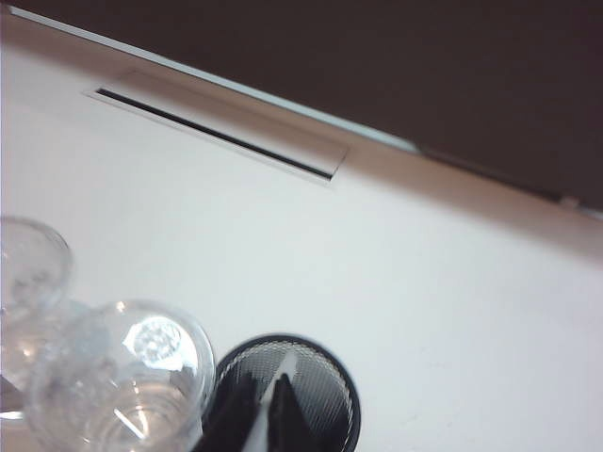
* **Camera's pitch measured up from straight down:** 48 degrees
